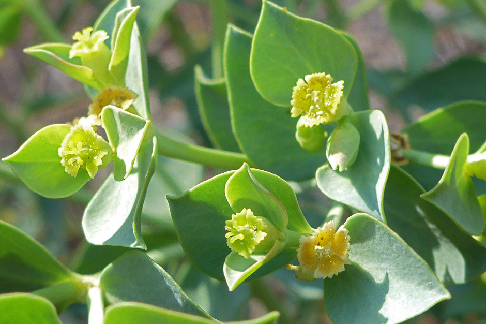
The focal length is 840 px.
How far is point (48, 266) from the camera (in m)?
0.082
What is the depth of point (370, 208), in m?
0.075
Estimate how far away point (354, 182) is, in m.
0.077
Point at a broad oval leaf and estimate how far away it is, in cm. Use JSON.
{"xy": [262, 118], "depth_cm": 8.6}
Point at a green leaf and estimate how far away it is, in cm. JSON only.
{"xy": [473, 87], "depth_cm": 11.1}
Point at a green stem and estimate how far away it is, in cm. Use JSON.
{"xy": [201, 154], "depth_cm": 8.4}
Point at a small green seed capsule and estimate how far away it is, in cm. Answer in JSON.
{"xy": [309, 137], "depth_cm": 8.0}
